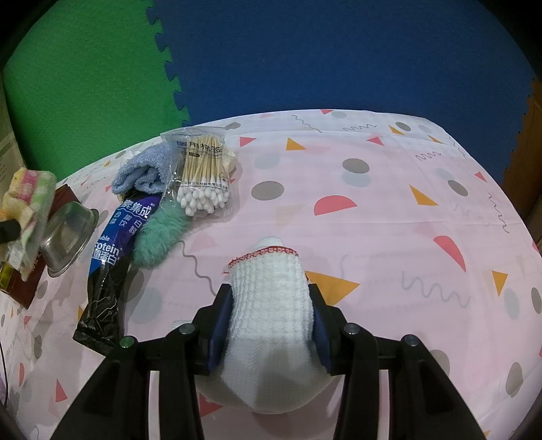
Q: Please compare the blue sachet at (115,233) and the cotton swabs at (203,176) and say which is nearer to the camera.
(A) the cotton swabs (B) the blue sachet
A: B
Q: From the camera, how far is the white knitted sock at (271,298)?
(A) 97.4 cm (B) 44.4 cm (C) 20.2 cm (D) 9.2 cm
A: D
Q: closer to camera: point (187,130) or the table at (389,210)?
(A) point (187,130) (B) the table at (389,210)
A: B
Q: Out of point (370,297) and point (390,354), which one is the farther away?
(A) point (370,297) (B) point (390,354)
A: A
